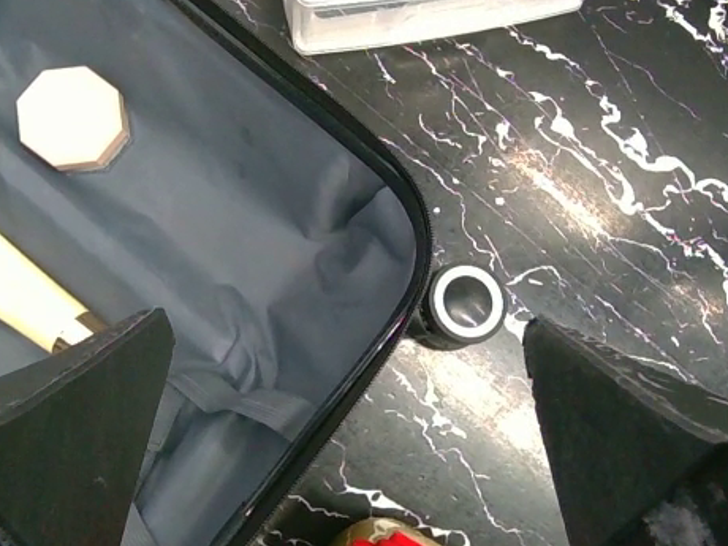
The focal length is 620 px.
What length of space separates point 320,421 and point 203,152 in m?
0.208

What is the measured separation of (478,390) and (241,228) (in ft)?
0.657

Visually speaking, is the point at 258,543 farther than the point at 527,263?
No

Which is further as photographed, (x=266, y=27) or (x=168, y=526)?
(x=266, y=27)

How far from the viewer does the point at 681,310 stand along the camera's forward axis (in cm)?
46.6

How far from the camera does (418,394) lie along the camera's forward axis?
17.05 inches

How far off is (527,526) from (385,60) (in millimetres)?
351

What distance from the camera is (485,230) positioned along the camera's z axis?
45.6 centimetres

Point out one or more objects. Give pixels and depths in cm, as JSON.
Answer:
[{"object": "open luggage", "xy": [223, 242], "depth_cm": 41.9}, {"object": "octagonal compact", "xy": [73, 119], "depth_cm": 38.4}, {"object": "small black jar", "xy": [464, 306], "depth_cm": 39.8}]

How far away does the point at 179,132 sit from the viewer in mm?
411

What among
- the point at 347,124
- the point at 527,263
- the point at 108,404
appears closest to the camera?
the point at 108,404

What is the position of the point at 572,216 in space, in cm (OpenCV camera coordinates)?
(15.7, -4.3, 46.6)

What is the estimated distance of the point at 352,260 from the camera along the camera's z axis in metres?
0.386

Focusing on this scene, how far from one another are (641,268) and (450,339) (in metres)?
0.177

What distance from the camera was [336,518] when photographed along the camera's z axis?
0.415 meters

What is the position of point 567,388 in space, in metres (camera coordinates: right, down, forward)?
(0.040, 0.023, 0.122)

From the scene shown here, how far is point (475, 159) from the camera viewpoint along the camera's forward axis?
1.517ft

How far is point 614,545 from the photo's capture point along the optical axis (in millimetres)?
101
